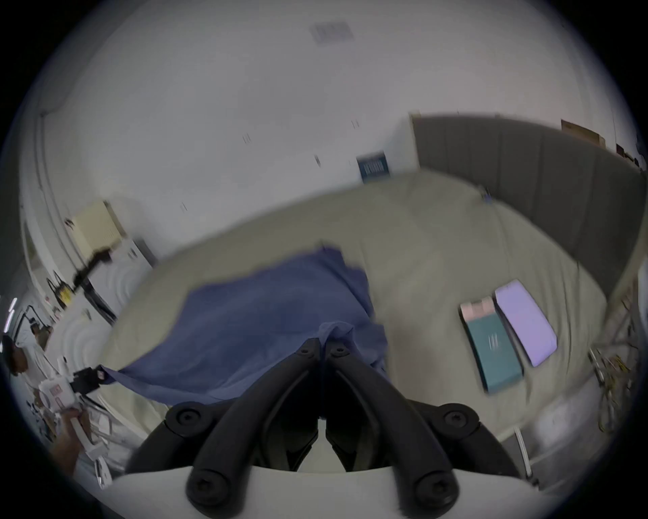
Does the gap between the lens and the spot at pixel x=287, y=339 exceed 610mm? no
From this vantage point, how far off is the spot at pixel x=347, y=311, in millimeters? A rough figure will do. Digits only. 315
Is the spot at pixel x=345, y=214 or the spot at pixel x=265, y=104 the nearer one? spot at pixel x=345, y=214
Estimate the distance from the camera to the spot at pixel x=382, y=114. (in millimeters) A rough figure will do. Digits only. 868
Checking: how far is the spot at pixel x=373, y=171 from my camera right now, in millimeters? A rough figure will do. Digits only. 1072
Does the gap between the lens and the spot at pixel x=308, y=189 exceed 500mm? yes
